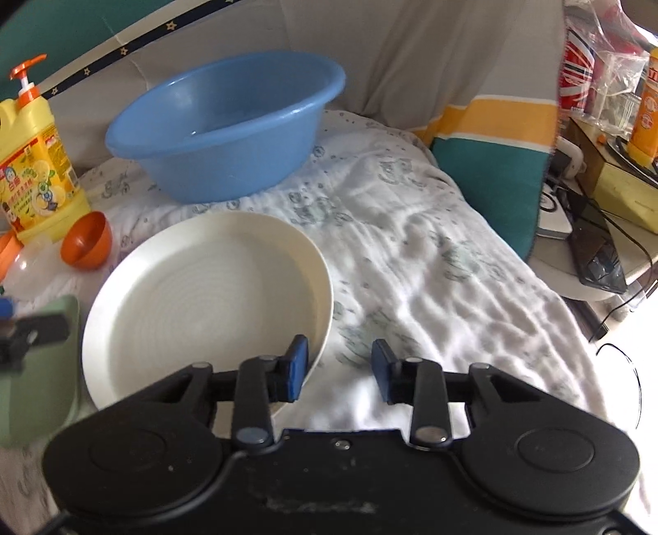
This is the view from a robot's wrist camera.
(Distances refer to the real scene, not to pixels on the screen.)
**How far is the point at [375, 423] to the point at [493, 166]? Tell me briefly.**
Roughly 30.3 cm in a straight line.

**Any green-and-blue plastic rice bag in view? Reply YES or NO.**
NO.

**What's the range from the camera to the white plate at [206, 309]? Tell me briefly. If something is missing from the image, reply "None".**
Around 18.3 cm.

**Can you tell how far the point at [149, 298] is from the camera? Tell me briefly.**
About 18.3 cm from the camera.

